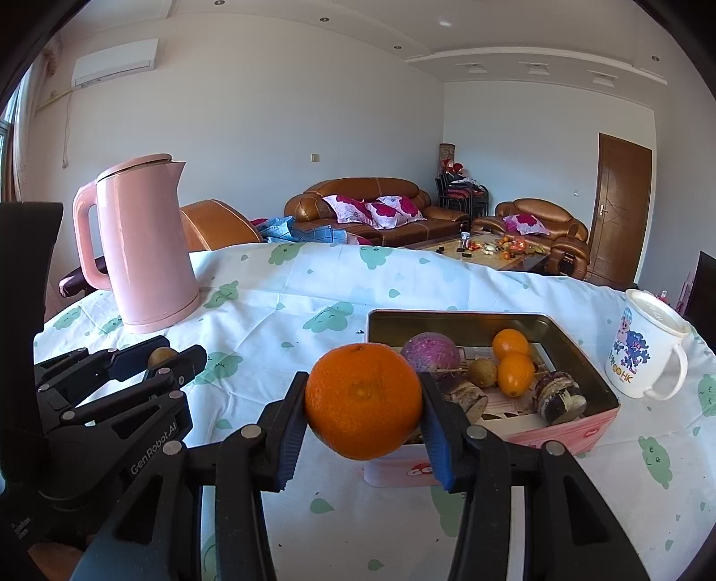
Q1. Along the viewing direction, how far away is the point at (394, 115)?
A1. 307.1 cm.

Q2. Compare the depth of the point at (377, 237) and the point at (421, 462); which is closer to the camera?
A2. The point at (421, 462).

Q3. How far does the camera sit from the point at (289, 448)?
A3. 7.7 cm.

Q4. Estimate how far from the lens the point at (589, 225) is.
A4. 275.7 cm.

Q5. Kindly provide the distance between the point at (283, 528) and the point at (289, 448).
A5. 9.5 cm.

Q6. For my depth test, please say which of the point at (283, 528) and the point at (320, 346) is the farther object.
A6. The point at (320, 346).

